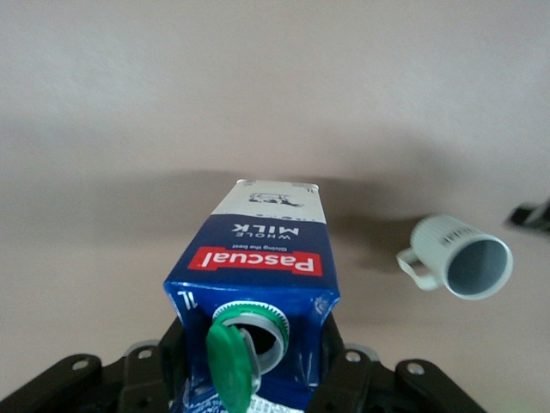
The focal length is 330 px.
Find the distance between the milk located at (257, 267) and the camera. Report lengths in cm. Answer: 13.8 cm
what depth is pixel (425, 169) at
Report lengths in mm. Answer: 448 mm
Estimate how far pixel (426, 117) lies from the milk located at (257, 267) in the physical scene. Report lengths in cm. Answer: 38.1 cm
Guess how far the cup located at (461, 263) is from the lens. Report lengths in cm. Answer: 45.6 cm
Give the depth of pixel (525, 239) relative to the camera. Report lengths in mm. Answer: 488 mm
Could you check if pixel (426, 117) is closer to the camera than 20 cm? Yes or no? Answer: No
